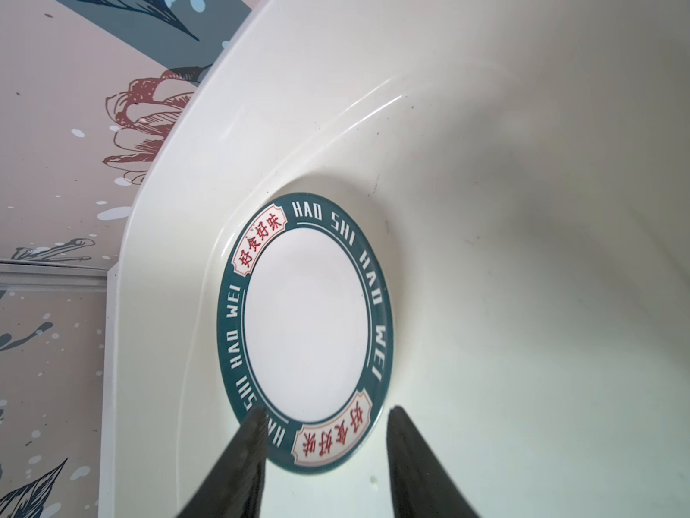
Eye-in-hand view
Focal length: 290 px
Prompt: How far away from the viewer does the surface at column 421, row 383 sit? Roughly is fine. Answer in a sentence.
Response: The estimated depth of the surface at column 421, row 383 from the camera is 16cm.

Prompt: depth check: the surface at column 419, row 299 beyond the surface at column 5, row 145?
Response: Nope

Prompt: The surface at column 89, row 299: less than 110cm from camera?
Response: Yep

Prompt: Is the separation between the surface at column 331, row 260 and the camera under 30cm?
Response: Yep

